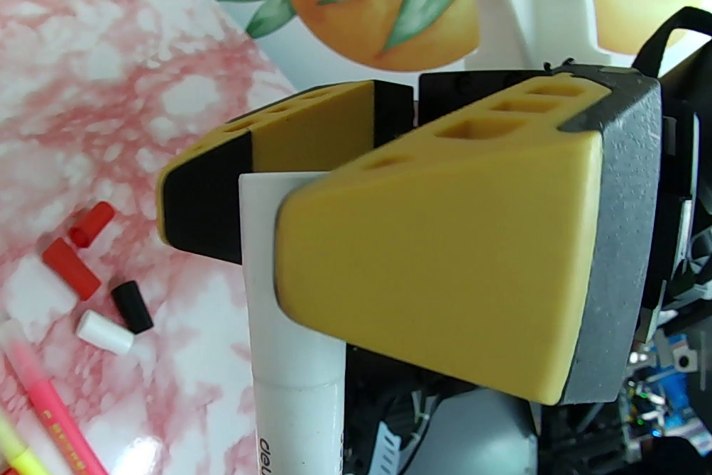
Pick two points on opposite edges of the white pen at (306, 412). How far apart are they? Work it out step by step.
Real span ≈ 1.4 cm
Edges: (255, 417), (344, 410)
Span in pixels = √((344 - 255)² + (417 - 410)²) = 89 px
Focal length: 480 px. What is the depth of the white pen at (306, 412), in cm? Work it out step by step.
Depth = focal length × real span / span in pixels = 480 × 1.4 / 89 = 7.6 cm
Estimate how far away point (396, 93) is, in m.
0.118
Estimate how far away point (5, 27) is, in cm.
25.8
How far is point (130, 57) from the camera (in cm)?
35.1
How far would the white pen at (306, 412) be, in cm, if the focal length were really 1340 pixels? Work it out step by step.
Depth = focal length × real span / span in pixels = 1340 × 1.4 / 89 = 21.1 cm
